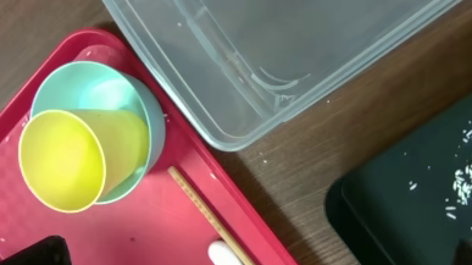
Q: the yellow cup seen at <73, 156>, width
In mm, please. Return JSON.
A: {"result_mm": 91}
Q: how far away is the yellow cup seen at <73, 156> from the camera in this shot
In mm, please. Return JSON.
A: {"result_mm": 310}
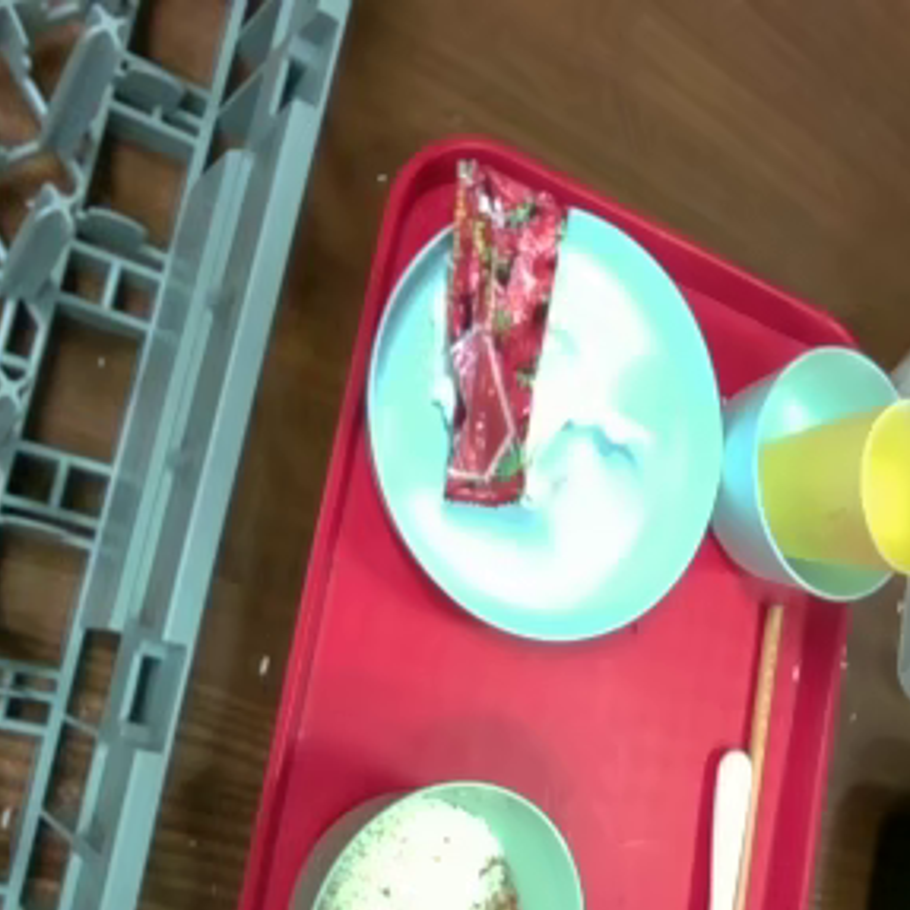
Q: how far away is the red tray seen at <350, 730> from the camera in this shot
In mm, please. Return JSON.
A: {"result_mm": 411}
